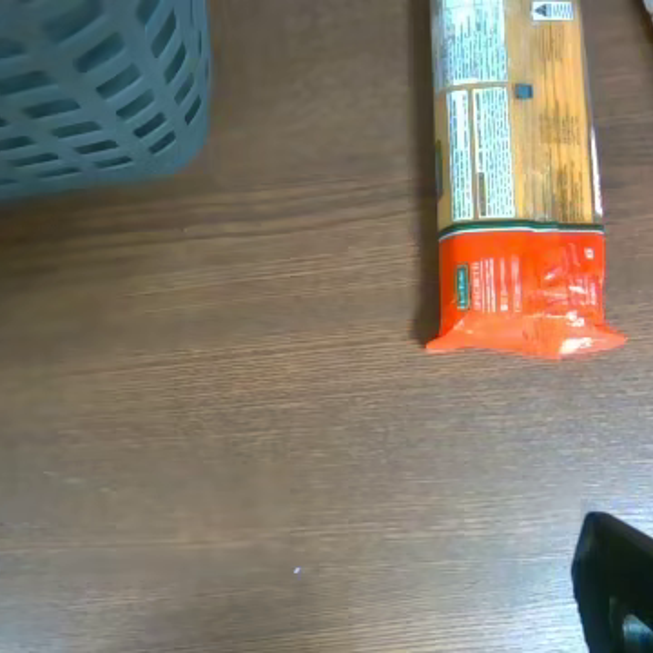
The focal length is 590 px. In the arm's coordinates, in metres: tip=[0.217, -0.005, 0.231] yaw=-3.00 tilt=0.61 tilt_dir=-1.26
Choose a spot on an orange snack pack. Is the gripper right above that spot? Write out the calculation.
Orange snack pack: pixel (521, 233)
Going straight down, the gripper lands at: (337, 460)
Gap right in the image: about 0.098 m
Gap up in the image: about 0.118 m
Image right, in the arm's axes = (cos(yaw), sin(yaw)) = (cos(-3.00), sin(-3.00)) = (-0.990, -0.141)
Image up, in the arm's axes = (-sin(yaw), cos(yaw)) = (0.141, -0.990)
Move = gap right * image right + gap up * image up = 0.098 * (-0.990, -0.141) + 0.118 * (0.141, -0.990) = (-0.080, -0.131) m
Goal = tip + move = (0.217, -0.005) + (-0.080, -0.131) = (0.137, -0.136) m
Distance to move = sqrt((-0.080)^2 + (-0.131)^2) = 0.153 m
Lined up (within 0.02 m)? 0.153 >= 0.02, so no
